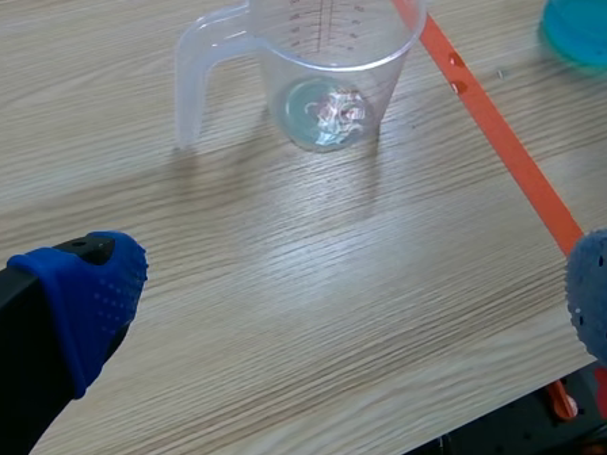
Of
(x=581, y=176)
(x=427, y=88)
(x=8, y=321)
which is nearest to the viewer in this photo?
(x=8, y=321)

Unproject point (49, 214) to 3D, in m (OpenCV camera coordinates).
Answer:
(-0.149, -0.007, 0.315)

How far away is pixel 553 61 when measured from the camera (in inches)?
15.17

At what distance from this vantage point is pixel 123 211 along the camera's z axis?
0.318 metres

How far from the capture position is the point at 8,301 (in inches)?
3.04

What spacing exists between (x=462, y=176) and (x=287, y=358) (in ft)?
0.523

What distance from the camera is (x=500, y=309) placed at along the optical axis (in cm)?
29.9

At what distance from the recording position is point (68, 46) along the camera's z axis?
14.72 inches

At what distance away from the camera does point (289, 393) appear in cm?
27.5

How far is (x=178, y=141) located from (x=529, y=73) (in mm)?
251

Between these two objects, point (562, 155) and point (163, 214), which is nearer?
point (163, 214)

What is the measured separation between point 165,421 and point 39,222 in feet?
0.457

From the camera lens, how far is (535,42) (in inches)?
15.47

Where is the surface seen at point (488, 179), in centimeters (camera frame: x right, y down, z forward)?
(11.8, -3.1, 33.7)

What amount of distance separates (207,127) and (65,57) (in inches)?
4.61

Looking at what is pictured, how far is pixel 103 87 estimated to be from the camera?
1.177 ft

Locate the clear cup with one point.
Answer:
[331,46]

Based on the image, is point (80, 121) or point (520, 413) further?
point (80, 121)
